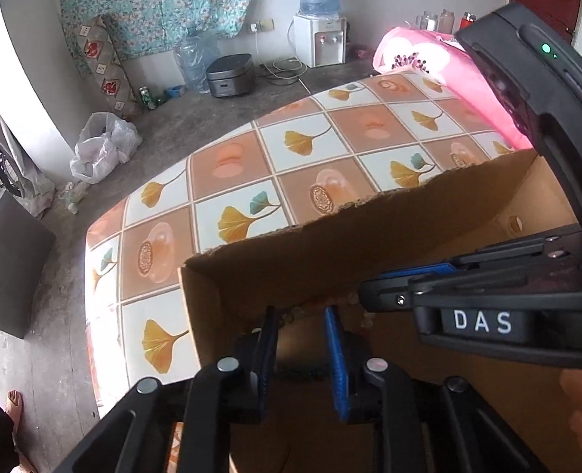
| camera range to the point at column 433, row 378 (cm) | 16.5 |
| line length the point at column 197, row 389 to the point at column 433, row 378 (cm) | 18.7 |
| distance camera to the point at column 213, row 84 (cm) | 120.8 |
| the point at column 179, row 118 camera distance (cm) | 125.5 |
